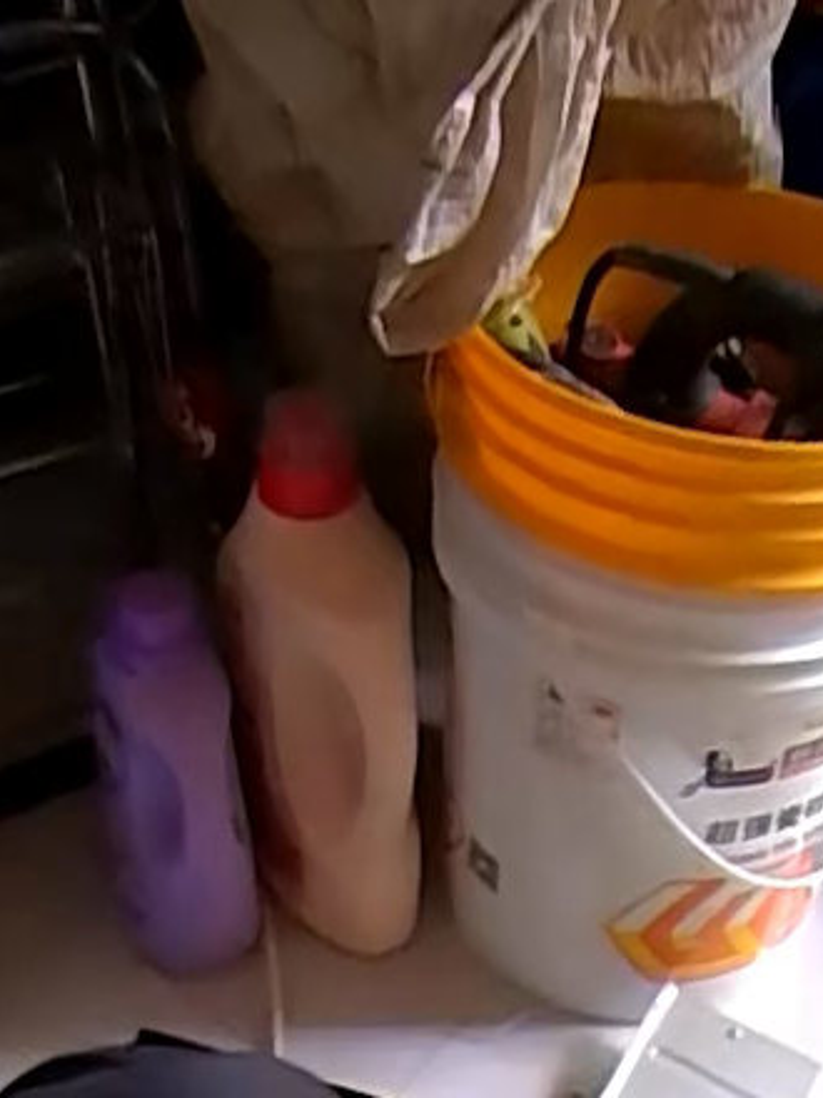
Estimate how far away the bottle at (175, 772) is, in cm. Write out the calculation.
Edge pixels: (139, 571), (197, 973)
True size: about 25.1 cm
Apparent size = sqrt((197 - 139)^2 + (973 - 571)^2) = 406 px
Focal length: about 1510 px
Depth = focal length * true size / apparent size = 1510 * 25.1 / 406 = 93.4 cm
